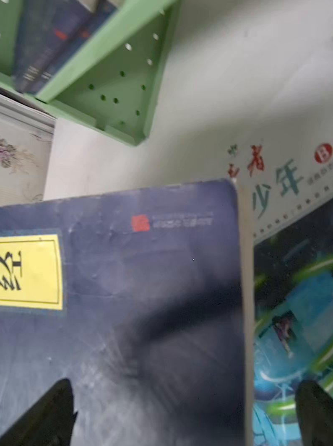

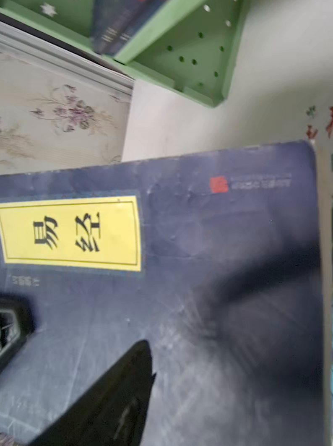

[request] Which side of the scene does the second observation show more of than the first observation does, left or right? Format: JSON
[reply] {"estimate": "left"}
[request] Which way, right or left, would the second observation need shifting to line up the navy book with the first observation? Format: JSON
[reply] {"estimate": "left"}
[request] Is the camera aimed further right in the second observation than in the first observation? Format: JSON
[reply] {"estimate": "no"}
